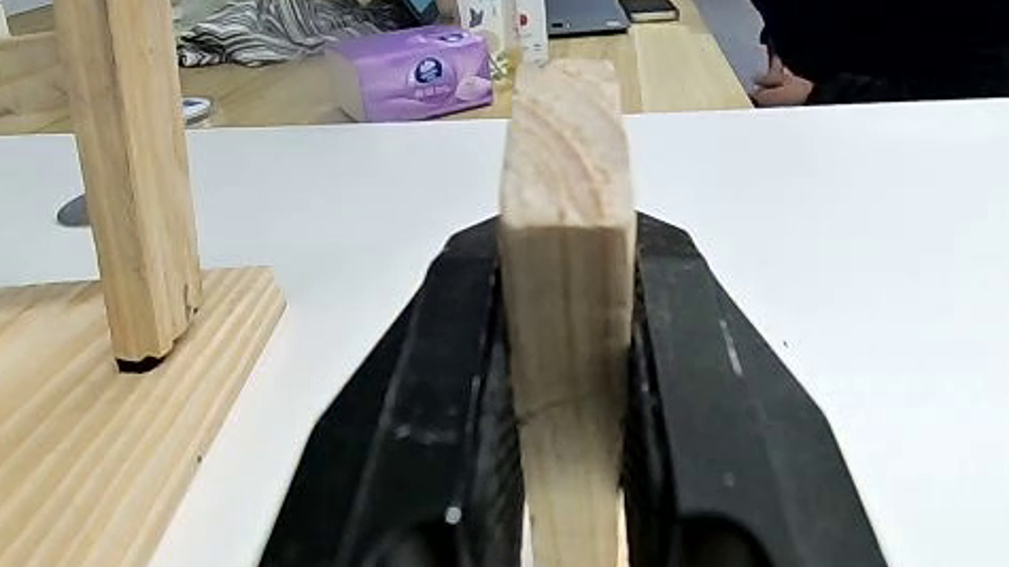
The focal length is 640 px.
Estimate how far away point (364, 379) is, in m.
0.062
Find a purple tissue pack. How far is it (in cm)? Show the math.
Location: (425, 71)
Opposite edges: (334, 85), (490, 64)
Span in the image = √((490 - 334)² + (85 - 64)²) = 157 px
Real span ≈ 14.2 cm
Distance from the camera = focal length · real span / span in the image = 640 · 14.2 / 157 = 57.9 cm
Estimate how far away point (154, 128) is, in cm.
22.9
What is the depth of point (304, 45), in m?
0.831
